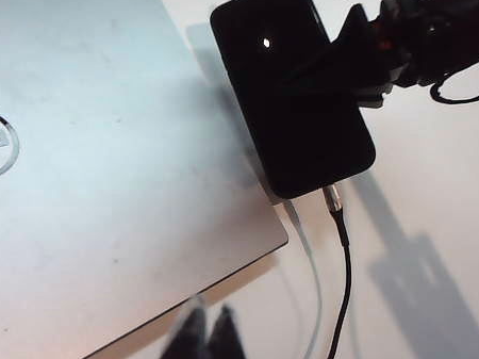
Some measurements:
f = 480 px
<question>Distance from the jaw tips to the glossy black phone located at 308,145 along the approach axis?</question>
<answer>23.2 centimeters</answer>
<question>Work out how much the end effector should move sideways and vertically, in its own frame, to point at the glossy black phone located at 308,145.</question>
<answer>right: 4.4 centimeters, then down: 9.7 centimeters</answer>
